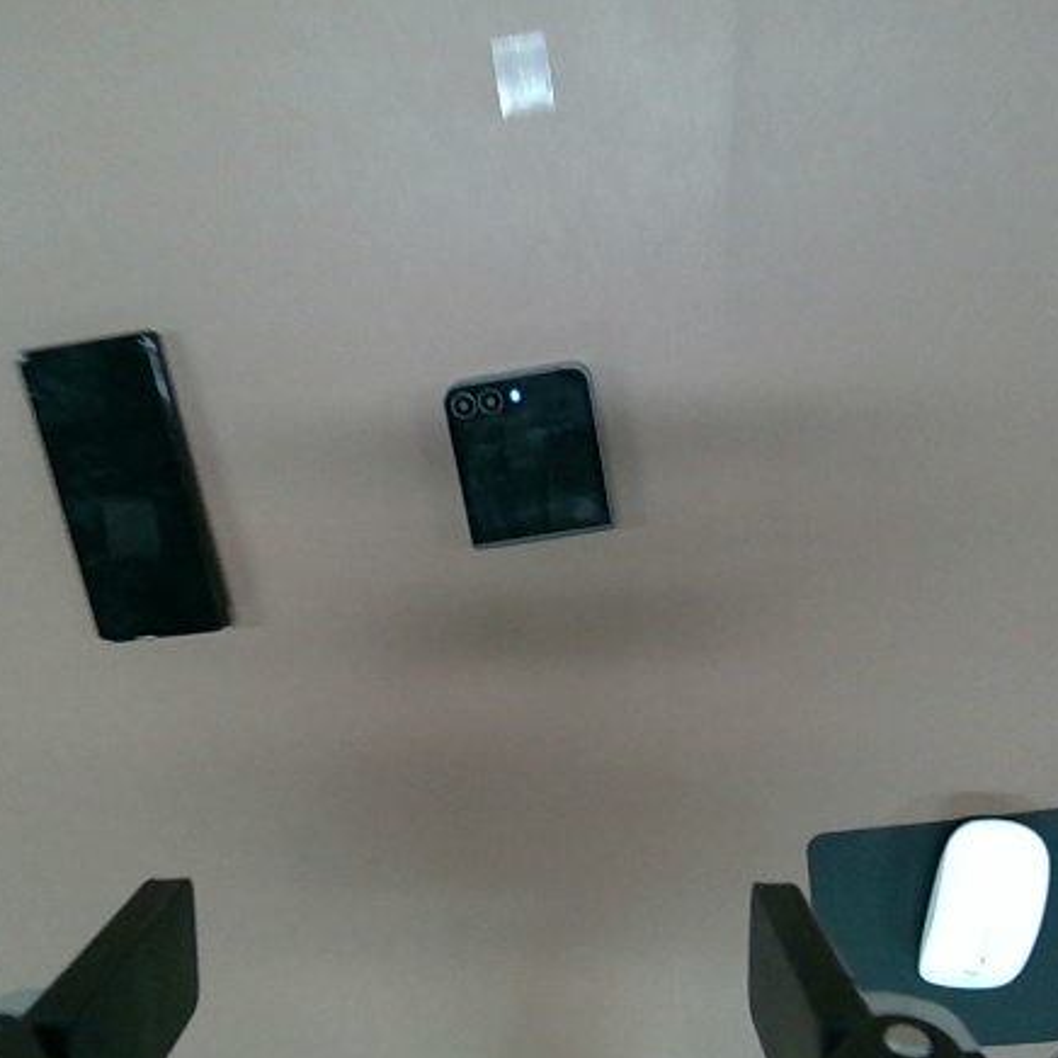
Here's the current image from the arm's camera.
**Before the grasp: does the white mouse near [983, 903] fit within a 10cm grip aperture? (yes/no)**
Yes.

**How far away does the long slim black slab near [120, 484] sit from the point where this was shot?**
Roughly 48.0cm.

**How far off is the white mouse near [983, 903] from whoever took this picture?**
Roughly 51.2cm.

